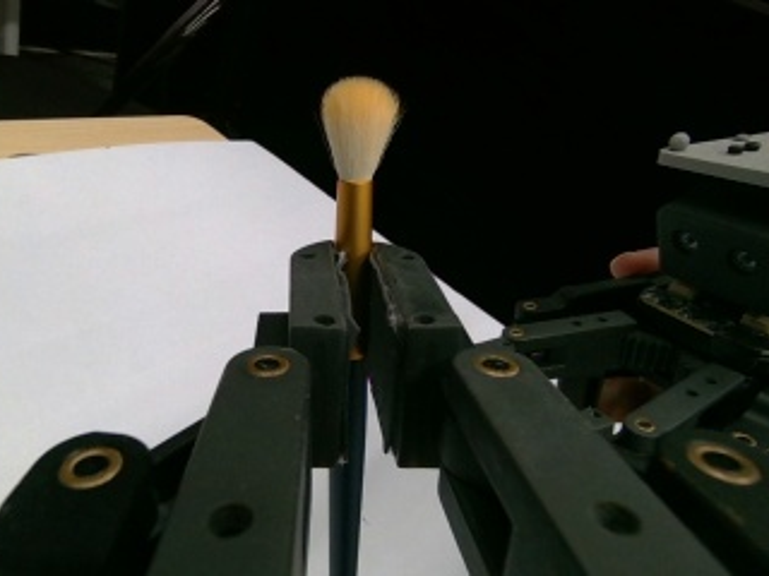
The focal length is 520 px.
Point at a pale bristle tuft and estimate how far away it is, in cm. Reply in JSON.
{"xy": [359, 109], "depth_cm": 8.2}
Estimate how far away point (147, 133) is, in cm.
58.4
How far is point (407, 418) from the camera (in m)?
0.084
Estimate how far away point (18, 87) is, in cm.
95.5
